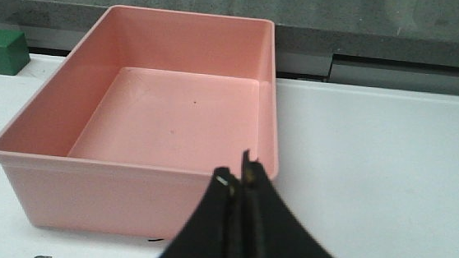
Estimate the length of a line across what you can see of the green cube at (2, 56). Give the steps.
Physical span ≈ 6.5 cm
Endpoints: (2, 29), (2, 73)
Apparent span = 73 - 29 = 44 px
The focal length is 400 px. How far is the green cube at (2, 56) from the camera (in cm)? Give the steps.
Depth = focal length × physical span / apparent span = 400 × 6.5 / 44 = 59.1 cm
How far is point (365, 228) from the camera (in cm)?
41.7
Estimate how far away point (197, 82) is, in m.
0.613
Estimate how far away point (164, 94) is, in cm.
58.0
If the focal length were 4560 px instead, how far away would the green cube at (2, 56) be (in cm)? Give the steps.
Depth = focal length × physical span / apparent span = 4560 × 6.5 / 44 = 673.6 cm
